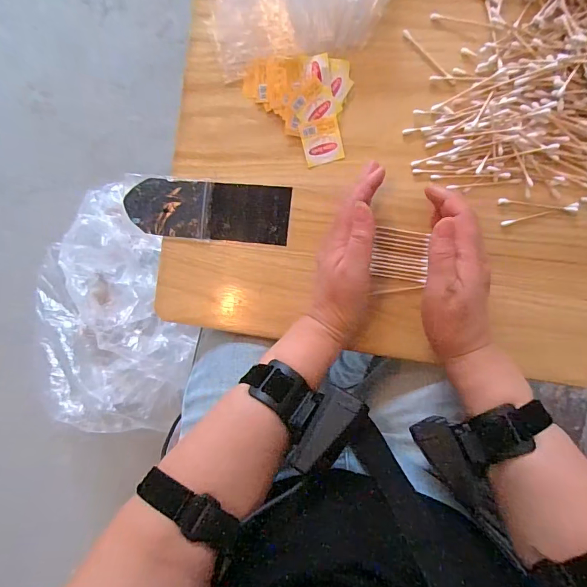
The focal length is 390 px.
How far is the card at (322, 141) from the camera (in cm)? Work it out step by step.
Edges: (316, 119), (327, 164)
Real span: about 4.7 cm
Span in the image = sqrt((327 - 316)^2 + (164 - 119)^2) = 46 px
Depth = focal length * real span / span in the image = 390 * 4.7 / 46 = 39.8 cm
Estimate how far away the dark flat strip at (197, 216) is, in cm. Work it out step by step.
Edges: (122, 202), (289, 216)
Real span: about 18.1 cm
Span in the image = sqrt((289 - 122)^2 + (216 - 202)^2) = 168 px
Depth = focal length * real span / span in the image = 390 * 18.1 / 168 = 42.0 cm
